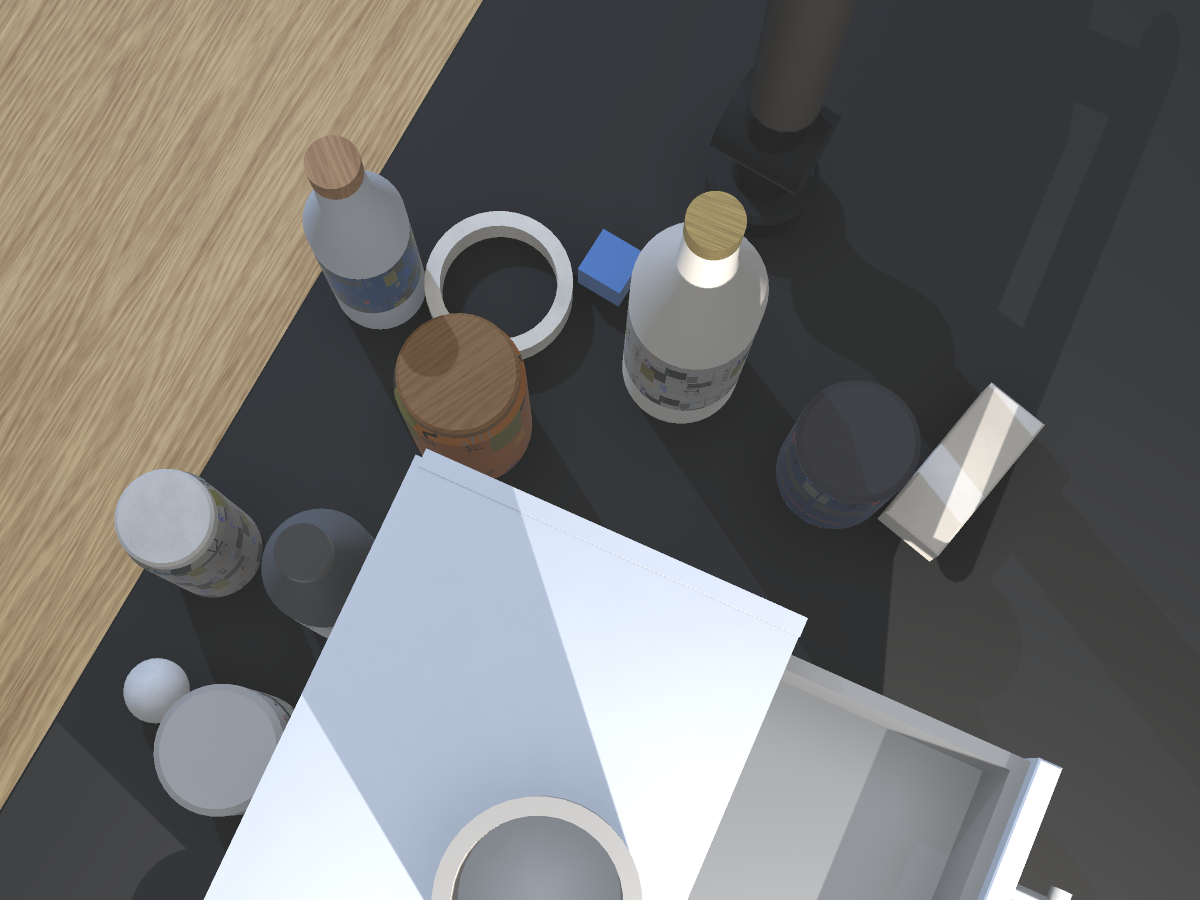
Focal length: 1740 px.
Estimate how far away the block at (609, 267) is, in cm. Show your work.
Physical span ≈ 3.8 cm
Endpoints: (595, 292), (625, 242)
Span in pixels = sqrt((625 - 595)^2 + (292 - 242)^2) = 58 px
Distance from the camera = focal length * physical span / span in pixels = 1740 * 3.8 / 58 = 114.0 cm
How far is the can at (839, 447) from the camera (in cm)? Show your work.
Physical span ≈ 7.1 cm
Endpoints: (803, 411), (889, 497)
Span in pixels = sqrt((889 - 803)^2 + (497 - 411)^2) = 122 px
Distance from the camera = focal length * physical span / span in pixels = 1740 * 7.1 / 122 = 101.3 cm
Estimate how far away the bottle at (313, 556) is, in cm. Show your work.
Physical span ≈ 6.3 cm
Endpoints: (286, 614), (335, 510)
Span in pixels = sqrt((335 - 286)^2 + (614 - 510)^2) = 115 px
Distance from the camera = focal length * physical span / span in pixels = 1740 * 6.3 / 115 = 95.3 cm
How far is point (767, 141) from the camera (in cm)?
102.0
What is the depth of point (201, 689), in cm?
98.8
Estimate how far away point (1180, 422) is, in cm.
113.4
